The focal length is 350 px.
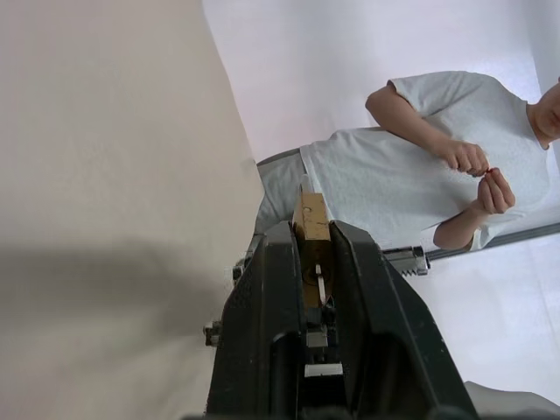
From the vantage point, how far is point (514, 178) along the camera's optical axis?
2.888 ft

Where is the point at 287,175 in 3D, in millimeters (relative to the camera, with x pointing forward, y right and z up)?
(878, 19, 91)

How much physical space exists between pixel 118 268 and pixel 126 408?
0.08 meters

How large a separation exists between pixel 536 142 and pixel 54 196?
105.9 cm

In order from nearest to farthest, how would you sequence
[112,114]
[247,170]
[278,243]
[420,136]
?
1. [278,243]
2. [112,114]
3. [247,170]
4. [420,136]

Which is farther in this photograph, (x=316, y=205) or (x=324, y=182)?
(x=324, y=182)

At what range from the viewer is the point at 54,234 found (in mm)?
163

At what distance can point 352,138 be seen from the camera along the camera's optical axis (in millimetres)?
901

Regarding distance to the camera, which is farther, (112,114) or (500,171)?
(500,171)

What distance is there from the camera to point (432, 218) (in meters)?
0.90

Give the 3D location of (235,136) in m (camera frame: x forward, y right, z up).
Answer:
(0.637, -0.081, 0.139)

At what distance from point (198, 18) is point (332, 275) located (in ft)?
1.85

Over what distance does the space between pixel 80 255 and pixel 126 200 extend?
58 mm

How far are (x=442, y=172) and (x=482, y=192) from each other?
10.3 centimetres

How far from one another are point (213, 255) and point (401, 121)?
2.266ft

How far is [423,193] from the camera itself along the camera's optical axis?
2.889ft

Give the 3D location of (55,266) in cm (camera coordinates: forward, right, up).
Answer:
(15.9, -10.4, -2.6)

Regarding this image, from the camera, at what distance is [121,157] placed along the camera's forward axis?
232 millimetres

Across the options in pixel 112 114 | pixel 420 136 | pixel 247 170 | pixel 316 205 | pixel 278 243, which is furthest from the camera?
pixel 420 136

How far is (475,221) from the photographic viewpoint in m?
0.88

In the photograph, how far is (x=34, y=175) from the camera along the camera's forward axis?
159 mm

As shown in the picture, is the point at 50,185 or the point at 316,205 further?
the point at 50,185

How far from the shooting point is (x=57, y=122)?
0.18 metres
